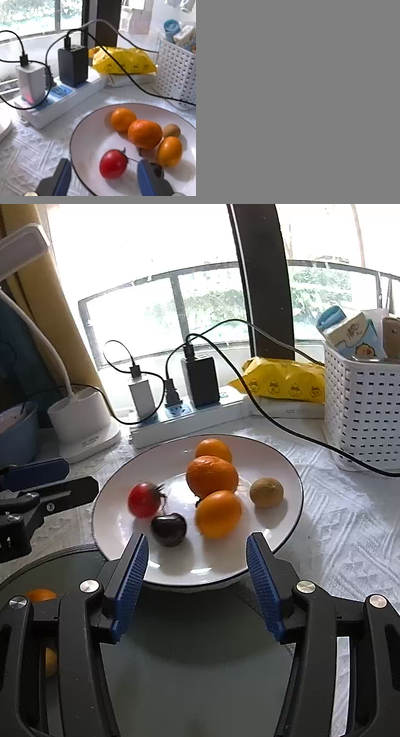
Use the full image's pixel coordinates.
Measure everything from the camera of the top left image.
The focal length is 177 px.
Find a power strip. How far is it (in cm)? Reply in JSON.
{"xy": [58, 104], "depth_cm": 26.9}
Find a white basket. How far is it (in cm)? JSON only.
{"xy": [186, 75], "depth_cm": 27.3}
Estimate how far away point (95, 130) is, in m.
0.24
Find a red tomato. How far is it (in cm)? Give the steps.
Pixel: (113, 163)
Edges: (112, 149), (114, 179)
Size in pixels = √((114 - 112)² + (179 - 149)²) = 30 px
Real size ≈ 3.3 cm
Depth = focal length × real size / size in pixels = 177 × 3.3 / 30 = 19.5 cm
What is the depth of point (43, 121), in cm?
25.7
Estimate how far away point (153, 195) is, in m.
0.08
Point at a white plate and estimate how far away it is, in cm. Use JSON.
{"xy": [92, 133], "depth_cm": 23.7}
